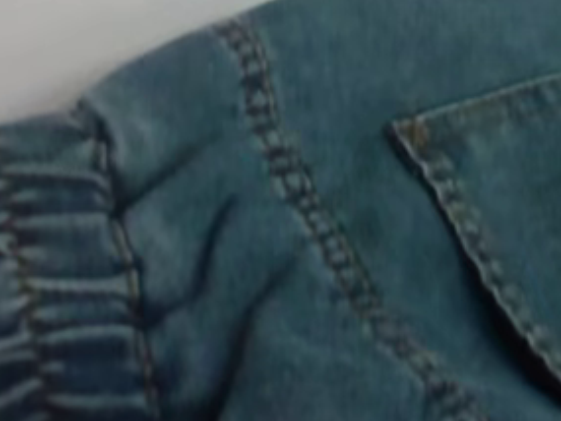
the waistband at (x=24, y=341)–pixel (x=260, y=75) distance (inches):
4
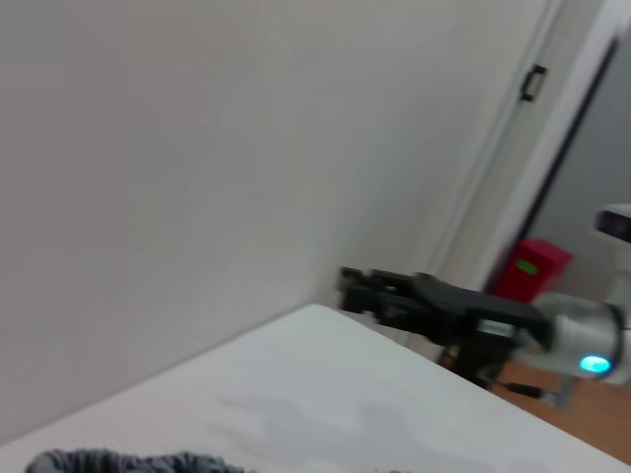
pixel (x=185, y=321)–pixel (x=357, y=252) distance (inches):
14
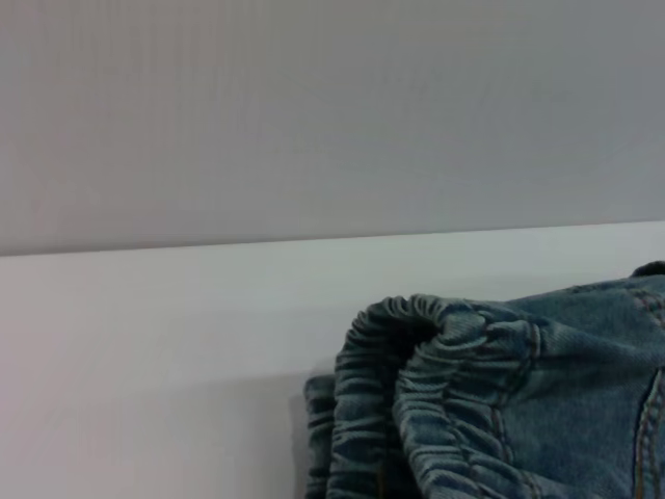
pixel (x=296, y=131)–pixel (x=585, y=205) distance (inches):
8
